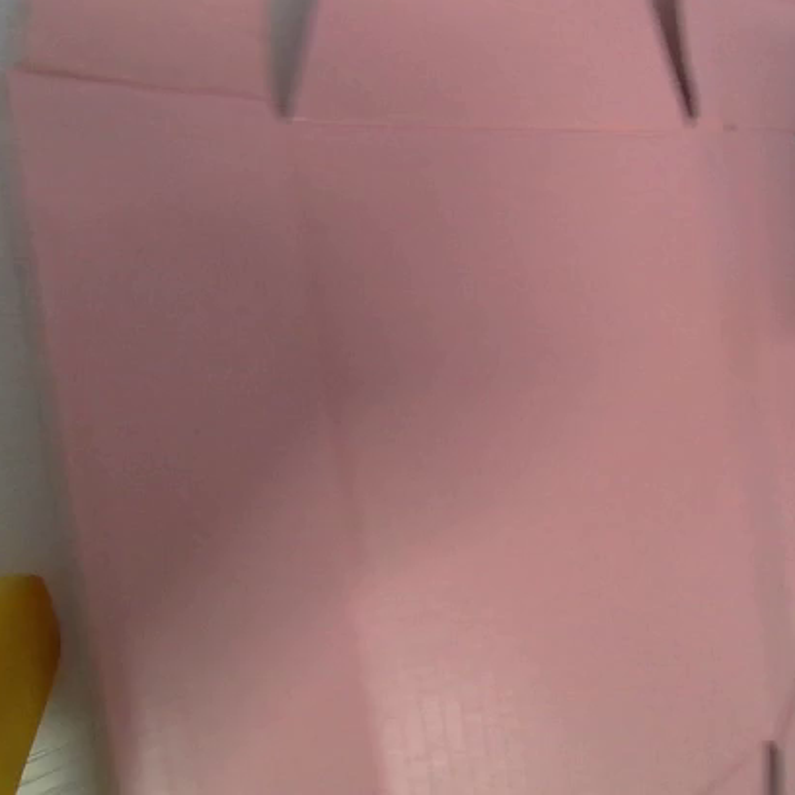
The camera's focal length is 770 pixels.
(1) Is the gripper going to be short of the sheet at (x=468, y=349) even after moving 3cm in the direction it points? Yes or no?
Solution: yes
(2) Which way should you move, and how far in each direction, so you point directly at the sheet at (x=468, y=349) in centimeters? Tell me briefly.
Solution: The move is 0.9cm to the right and 0.5cm up.
